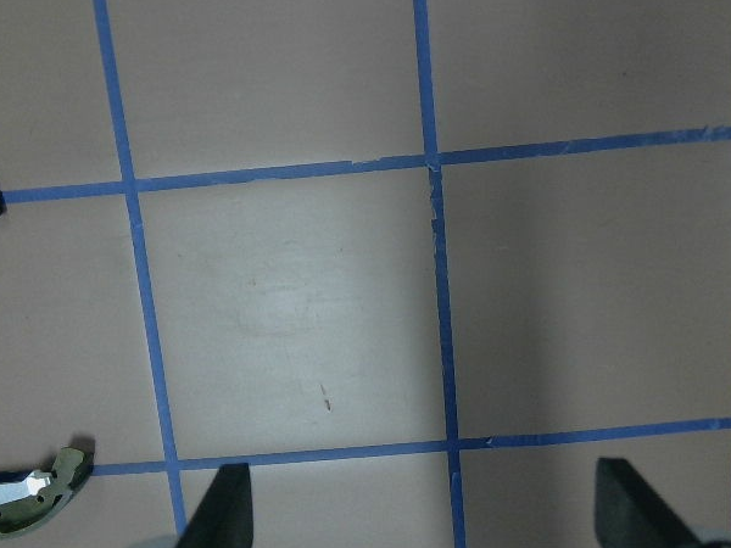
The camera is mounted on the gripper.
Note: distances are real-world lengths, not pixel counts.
* **the spot at (395, 459) to the spot at (305, 335) straight line:** 0.133 metres
* **lens-to-spot at (534, 398) distance:** 0.471 metres
* **estimated depth of the spot at (234, 358):** 0.472 metres
* **the spot at (98, 3) depth value:** 0.425 metres
* **the spot at (395, 459) camera depth:** 0.484 metres
* **the spot at (305, 335) depth:** 0.467 metres
